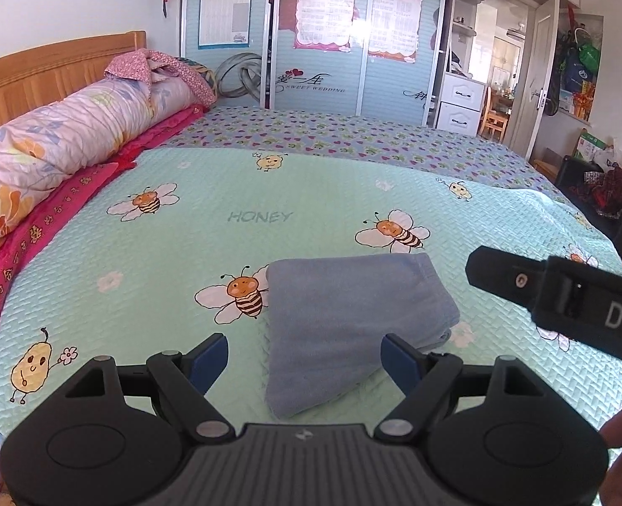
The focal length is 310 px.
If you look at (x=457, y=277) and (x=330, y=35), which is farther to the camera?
(x=330, y=35)

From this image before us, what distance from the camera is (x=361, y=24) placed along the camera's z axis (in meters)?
1.751

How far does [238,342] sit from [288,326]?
0.067m

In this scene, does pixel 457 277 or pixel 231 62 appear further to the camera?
pixel 231 62

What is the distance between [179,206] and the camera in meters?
0.622

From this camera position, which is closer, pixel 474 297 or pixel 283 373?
pixel 283 373

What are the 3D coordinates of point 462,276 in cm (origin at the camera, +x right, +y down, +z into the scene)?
(27.0, 4.0, 50.8)

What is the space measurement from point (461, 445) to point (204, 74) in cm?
153.9

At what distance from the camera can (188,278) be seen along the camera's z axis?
1.494 feet

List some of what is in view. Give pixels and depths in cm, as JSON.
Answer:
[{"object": "green bee bedspread", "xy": [141, 251], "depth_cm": 49.5}]

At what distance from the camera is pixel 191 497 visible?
0.122ft

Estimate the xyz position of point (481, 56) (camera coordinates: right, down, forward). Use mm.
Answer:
(2374, -2745, 3210)

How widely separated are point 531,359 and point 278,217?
1.706 ft

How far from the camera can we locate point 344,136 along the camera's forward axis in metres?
1.119

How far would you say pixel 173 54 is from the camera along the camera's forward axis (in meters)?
1.799

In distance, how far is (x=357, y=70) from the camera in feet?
6.473

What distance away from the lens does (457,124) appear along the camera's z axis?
2.087 meters

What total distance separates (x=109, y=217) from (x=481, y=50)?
4714mm
